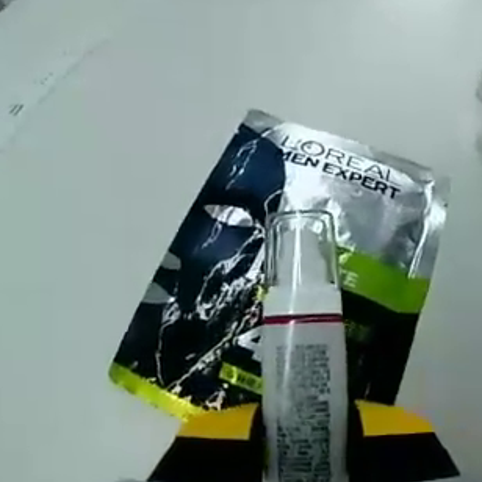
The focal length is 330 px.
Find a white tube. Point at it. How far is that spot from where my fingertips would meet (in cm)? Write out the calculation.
Where the fingertips would meet: at (278, 382), depth ≈ 12.4 cm
White tube: at (304, 366), depth ≈ 9.9 cm
Ahead = object depth - fingertip depth = 9.9 - 12.4 = -2.5 cm
Right of the fingertips ≈ 0.9 cm
Down from the fingertips ≈ -1.5 cm
Straight-line distance = √(ahead² + right² + down²) = √((-2.5)² + 0.9² + (-1.5)²) = 3.1 cm
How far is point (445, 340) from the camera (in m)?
0.135
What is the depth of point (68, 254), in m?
0.151
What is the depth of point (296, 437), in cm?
9.4
